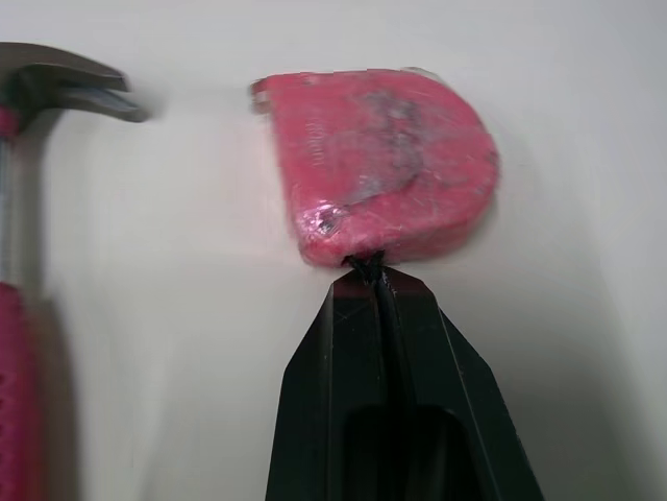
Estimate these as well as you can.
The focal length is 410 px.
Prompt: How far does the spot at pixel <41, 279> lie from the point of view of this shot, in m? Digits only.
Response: 0.093

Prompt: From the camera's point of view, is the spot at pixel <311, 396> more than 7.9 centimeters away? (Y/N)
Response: N.

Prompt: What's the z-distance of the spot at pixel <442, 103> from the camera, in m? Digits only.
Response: 0.106

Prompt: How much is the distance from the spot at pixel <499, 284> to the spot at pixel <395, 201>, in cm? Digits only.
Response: 3.7

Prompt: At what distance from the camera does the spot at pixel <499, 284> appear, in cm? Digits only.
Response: 10.2

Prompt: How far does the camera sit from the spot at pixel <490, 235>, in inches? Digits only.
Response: 4.3

